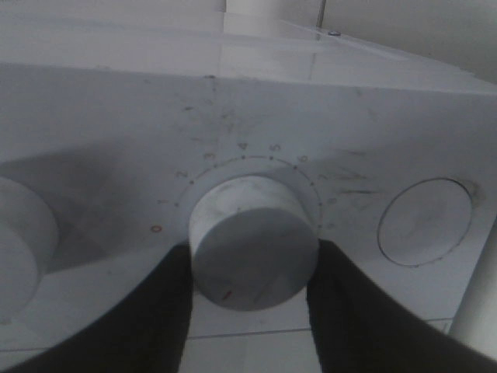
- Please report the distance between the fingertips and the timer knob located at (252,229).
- It's 25 millimeters.
